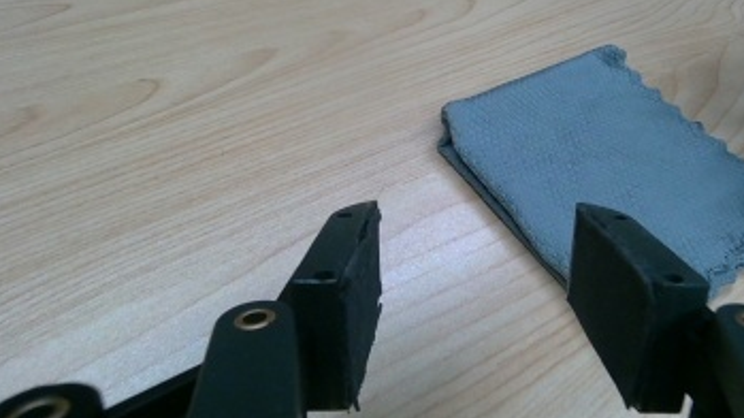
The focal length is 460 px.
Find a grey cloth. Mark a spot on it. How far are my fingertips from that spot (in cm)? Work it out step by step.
Where the fingertips would meet: pixel (472, 240), depth ~ 11.2 cm
Grey cloth: pixel (570, 137), depth ~ 20.2 cm
Ahead = object depth - fingertip depth = 20.2 - 11.2 = 9.0 cm
Right of the fingertips ~ 5.1 cm
Down from the fingertips ~ -4.0 cm
Straight-line distance = sqrt(ahead**2 + right**2 + down**2) = sqrt(9.0**2 + 5.1**2 + (-4.0)**2) = 11.1 cm
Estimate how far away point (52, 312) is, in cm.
13.2
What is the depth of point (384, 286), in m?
0.153
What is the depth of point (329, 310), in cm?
7.2
